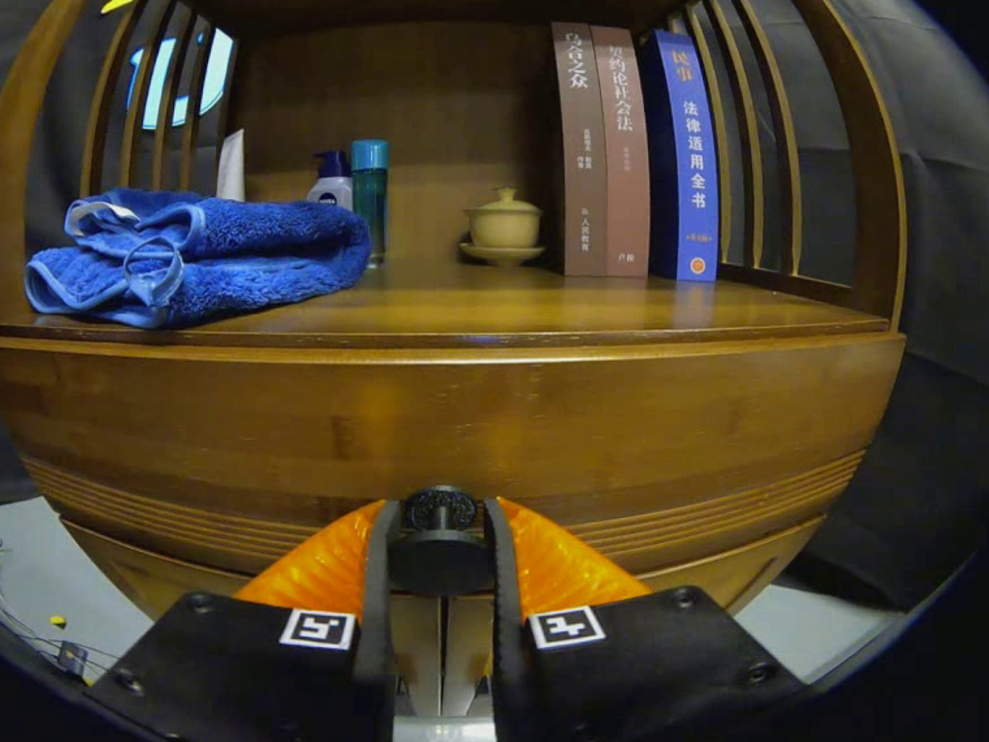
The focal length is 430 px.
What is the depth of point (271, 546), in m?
0.157
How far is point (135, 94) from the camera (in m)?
0.243
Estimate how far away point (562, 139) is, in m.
0.301
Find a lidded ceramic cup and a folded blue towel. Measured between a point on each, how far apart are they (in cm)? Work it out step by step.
Lidded ceramic cup: at (504, 225), depth ≈ 38.3 cm
Folded blue towel: at (195, 255), depth ≈ 17.0 cm
Difference in the image plane ≈ 18.3 cm
Depth difference = 38.3 − 17.0 = 21.3 cm
Total distance = √(difference in the image plane² + depth difference²) = √(18.3² + 21.3²) = 28.1 cm
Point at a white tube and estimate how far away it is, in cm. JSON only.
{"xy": [232, 165], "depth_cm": 37.9}
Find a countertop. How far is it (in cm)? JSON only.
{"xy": [513, 313], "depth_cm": 18.8}
